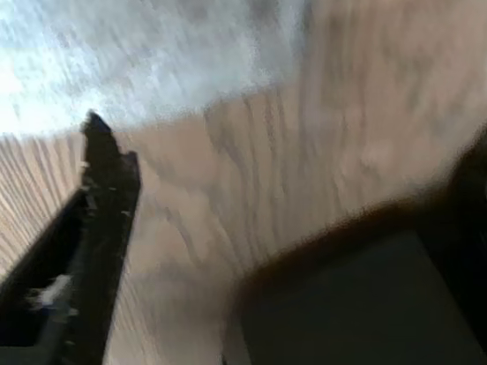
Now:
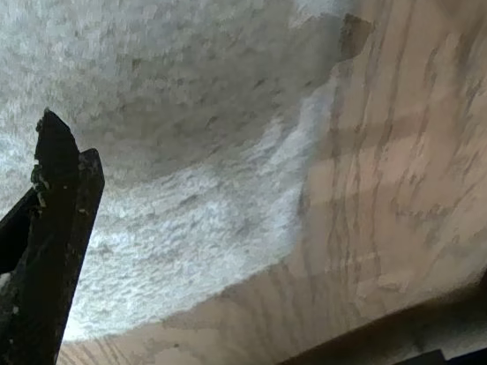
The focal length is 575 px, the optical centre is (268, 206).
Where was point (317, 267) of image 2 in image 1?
[309, 117]
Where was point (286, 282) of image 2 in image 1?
[279, 133]
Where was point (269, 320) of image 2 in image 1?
[257, 192]
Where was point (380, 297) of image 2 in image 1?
[361, 178]
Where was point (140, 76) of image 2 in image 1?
out of view
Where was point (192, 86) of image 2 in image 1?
out of view
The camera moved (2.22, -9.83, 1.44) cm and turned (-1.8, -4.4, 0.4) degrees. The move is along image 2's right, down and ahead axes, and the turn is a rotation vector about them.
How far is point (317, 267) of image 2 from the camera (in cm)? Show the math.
Same point in image 1: (309, 117)
Lens distortion: small
With the camera's turn undone = (309, 117) rotated by (1.8, 4.4, -0.4) degrees = (353, 97)
Parallax in y = 97 - 267 = -170 px
Pixels from centre = 97 - 206 = -109 px
Depth = (focal length × move down - pixels from centre × move ahead) / parallax = (575 × (-9.83) - (-109) × 1.44) / (-170) = (-5652.25 - (-156.96)) / (-170) = -5495.29 / (-170) = 32.3 cm
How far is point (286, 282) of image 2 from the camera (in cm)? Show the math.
Same point in image 1: (279, 133)
Lens distortion: small
With the camera's turn undone = (279, 133) rotated by (1.8, 4.4, -0.4) degrees = (323, 114)
Parallax in y = 114 - 282 = -168 px
Pixels from centre = 114 - 206 = -92 px
Depth = (focal length × move down - pixels from centre × move ahead) / parallax = (575 × (-9.83) - (-92) × 1.44) / (-168) = (-5652.25 - (-132.48)) / (-168) = -5519.77 / (-168) = 32.9 cm
